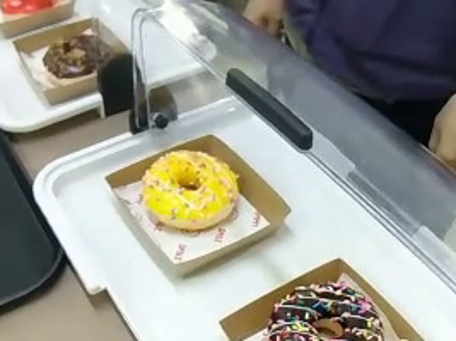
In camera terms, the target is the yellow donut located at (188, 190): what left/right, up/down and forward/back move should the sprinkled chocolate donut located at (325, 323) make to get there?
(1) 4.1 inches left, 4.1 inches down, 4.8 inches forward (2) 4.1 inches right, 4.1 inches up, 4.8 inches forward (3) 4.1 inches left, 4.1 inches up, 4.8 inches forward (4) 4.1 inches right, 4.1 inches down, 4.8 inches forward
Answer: 3
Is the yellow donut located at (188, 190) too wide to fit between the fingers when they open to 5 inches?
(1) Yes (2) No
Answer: 2
